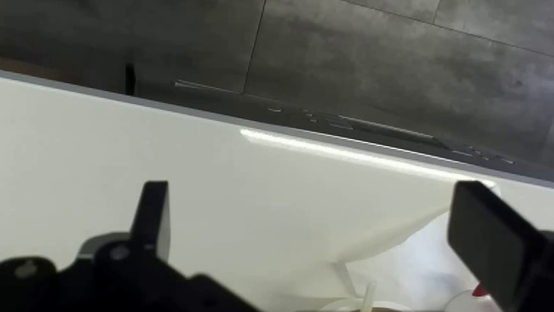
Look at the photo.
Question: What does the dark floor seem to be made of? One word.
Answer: Tile

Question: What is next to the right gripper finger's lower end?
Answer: A small red object is next to it.

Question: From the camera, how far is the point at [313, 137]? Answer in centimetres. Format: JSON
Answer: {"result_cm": 49}

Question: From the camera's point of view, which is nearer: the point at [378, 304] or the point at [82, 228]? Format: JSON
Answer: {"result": "point at [82, 228]"}

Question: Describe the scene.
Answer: A glossy white surface fills much of the view, with a bright streak of reflected light near its far edge. Beyond it is a dark grey floor with thin seams. Black gripper fingers reach in from the bottom corners, and some pale items and a bit of red are partly visible at the lower right.

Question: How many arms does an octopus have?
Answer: An octopus has eight arms.

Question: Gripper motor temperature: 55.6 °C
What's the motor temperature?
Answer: 55.6 °C

